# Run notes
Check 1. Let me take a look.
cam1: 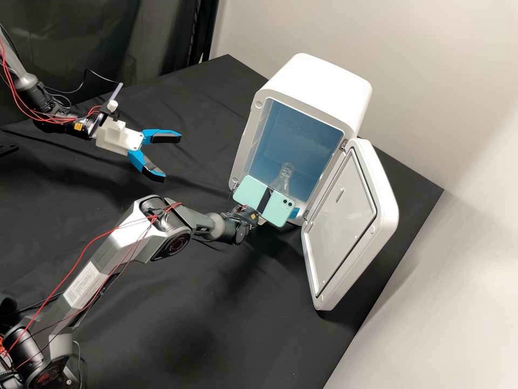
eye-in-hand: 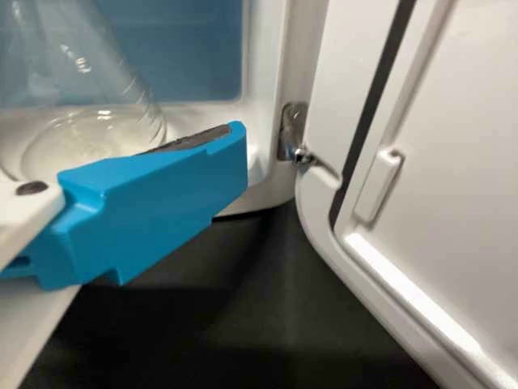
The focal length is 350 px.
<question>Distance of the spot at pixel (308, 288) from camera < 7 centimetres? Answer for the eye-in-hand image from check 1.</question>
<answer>nope</answer>
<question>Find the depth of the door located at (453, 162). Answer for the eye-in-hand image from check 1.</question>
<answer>around 11.0 centimetres</answer>
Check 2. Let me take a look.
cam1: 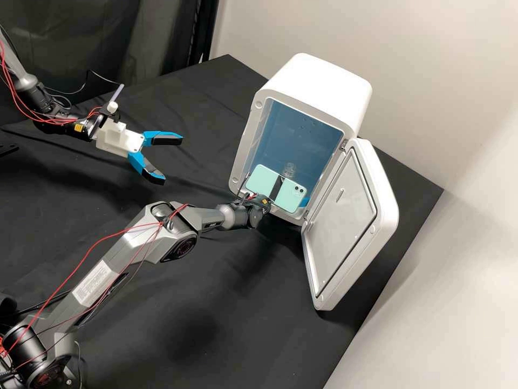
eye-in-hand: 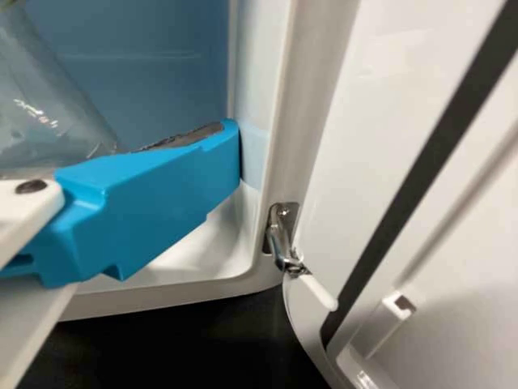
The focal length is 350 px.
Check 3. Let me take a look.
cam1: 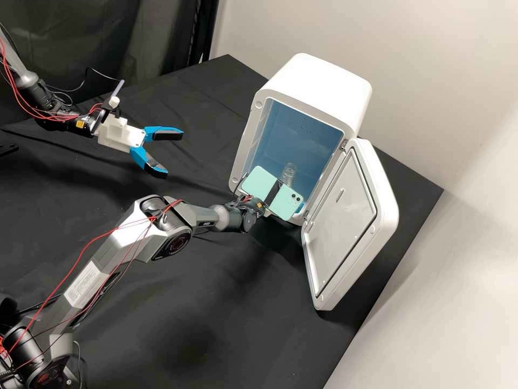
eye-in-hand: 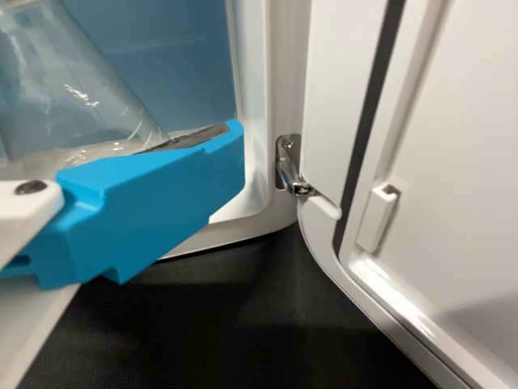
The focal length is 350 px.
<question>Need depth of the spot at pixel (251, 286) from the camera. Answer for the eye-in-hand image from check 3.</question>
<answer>around 19.5 centimetres</answer>
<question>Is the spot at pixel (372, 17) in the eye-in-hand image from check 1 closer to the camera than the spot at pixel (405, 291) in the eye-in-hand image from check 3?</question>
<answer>yep</answer>
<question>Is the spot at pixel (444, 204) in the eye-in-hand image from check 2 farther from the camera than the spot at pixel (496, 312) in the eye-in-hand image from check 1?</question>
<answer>nope</answer>
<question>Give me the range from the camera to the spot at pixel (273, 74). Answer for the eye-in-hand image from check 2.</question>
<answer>around 10.3 centimetres</answer>
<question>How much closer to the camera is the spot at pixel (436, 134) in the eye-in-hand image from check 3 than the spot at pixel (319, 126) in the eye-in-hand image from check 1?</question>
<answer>4.9 centimetres</answer>
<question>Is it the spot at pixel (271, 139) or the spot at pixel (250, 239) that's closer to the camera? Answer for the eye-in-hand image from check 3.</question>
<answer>the spot at pixel (271, 139)</answer>
